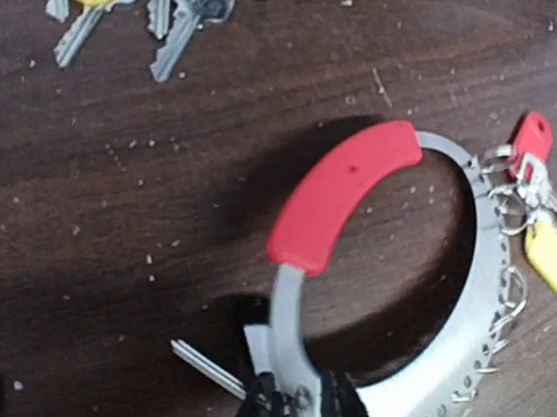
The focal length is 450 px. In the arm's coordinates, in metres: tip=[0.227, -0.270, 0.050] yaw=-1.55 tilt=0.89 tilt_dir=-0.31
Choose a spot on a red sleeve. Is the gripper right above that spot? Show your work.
Red sleeve: pixel (342, 191)
Where the gripper would land: (302, 389)
Error right in the image ≈ 0.018 m
Error up in the image ≈ 0.055 m
Image right, in the arm's axes = (cos(yaw), sin(yaw)) = (cos(-1.55), sin(-1.55)) = (0.021, -1.000)
Image up, in the arm's axes = (-sin(yaw), cos(yaw)) = (1.000, 0.021)
Move = error right × image right + error up × image up = 0.018 × (0.021, -1.000) + 0.055 × (1.000, 0.021) = (0.055, -0.017) m
New position = tip + move = (0.227, -0.270) + (0.055, -0.017) = (0.282, -0.287) m
Length of the move = √(0.055² + (-0.017)²) = 0.058 m
Lined up (within 0.02 m)? 0.058 ≥ 0.02, so no
